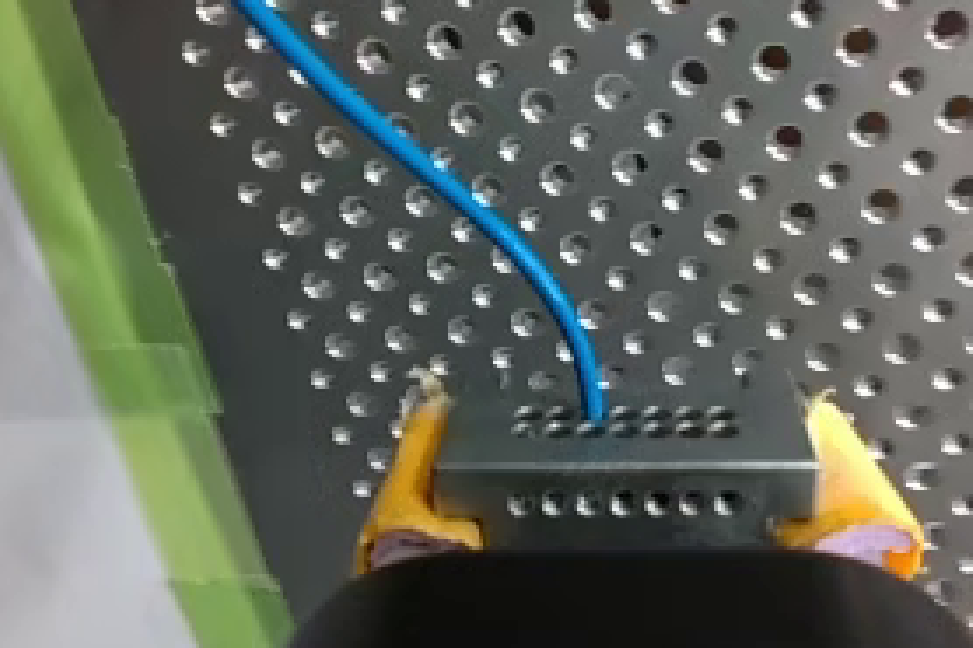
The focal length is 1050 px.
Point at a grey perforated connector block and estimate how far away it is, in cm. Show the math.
Position in the image: (687, 474)
Edges: (438, 475), (812, 457)
Apparent size = √((812 - 438)² + (475 - 457)²) = 374 px
Real size ≈ 4.0 cm
Distance = focal length · real size / apparent size = 1050 · 4.0 / 374 = 11.2 cm
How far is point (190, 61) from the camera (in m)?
0.285
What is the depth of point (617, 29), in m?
0.257
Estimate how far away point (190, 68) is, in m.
0.285
